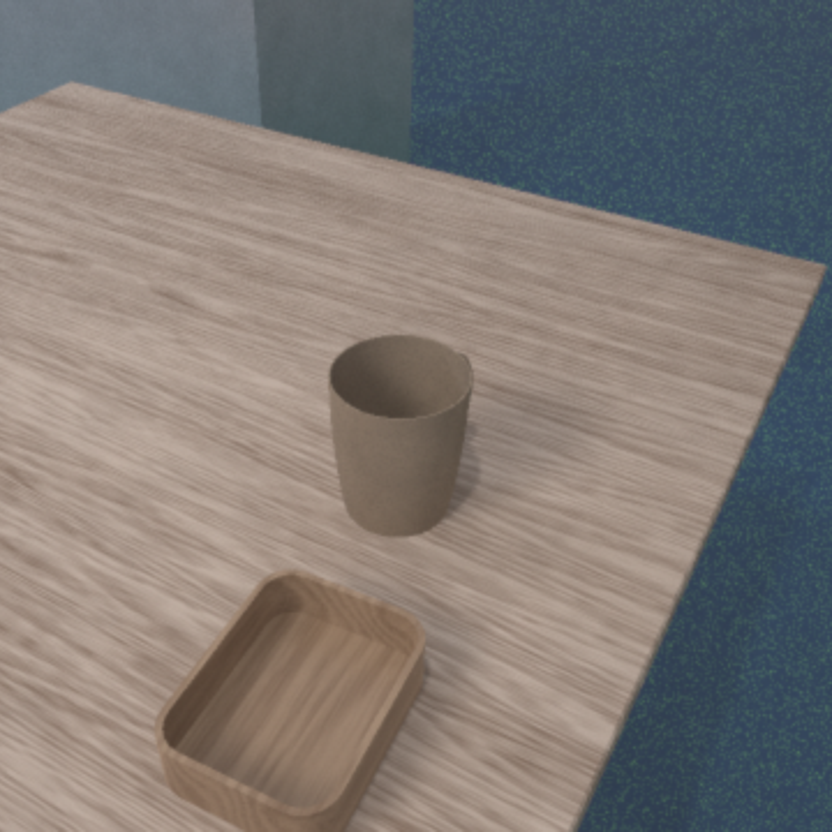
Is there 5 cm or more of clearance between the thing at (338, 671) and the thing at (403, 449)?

yes

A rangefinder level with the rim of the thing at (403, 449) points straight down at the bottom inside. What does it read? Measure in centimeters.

around 11 cm

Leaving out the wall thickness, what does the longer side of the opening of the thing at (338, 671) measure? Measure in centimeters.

around 14 cm

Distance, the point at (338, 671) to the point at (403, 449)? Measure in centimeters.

around 15 cm

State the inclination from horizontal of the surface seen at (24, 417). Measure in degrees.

around 0°

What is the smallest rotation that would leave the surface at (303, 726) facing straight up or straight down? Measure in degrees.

around 0°

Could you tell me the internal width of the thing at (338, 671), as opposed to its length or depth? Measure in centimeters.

around 10 cm

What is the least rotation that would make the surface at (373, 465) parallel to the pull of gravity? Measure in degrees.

around 4°

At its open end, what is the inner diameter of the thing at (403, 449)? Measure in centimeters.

around 9 cm

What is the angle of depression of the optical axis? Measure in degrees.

around 39°

